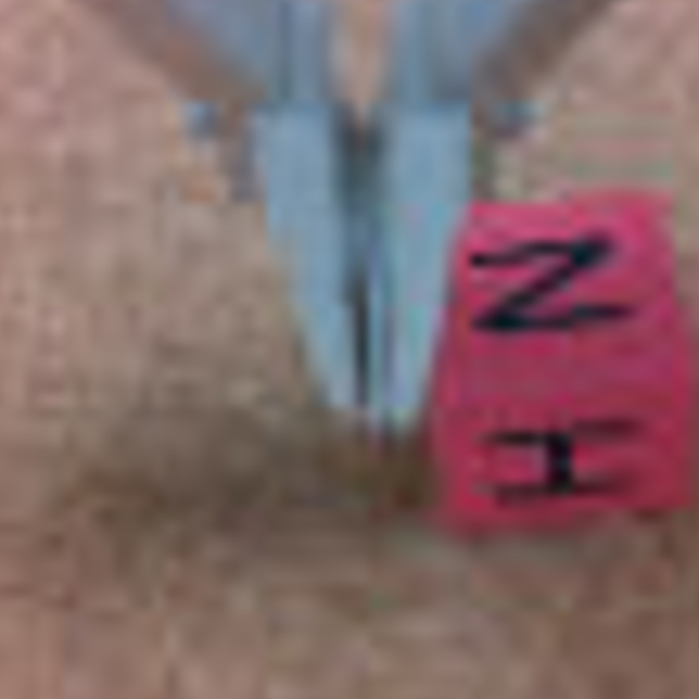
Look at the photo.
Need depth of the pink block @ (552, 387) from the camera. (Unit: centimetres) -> Approximately 17 centimetres.
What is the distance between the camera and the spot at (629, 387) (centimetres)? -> Approximately 17 centimetres.
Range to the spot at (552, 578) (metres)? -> Approximately 0.19 metres.
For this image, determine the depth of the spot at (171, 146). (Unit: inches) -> Approximately 10 inches.
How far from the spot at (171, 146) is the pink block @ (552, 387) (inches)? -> Approximately 5 inches.
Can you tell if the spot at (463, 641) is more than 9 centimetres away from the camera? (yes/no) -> Yes.
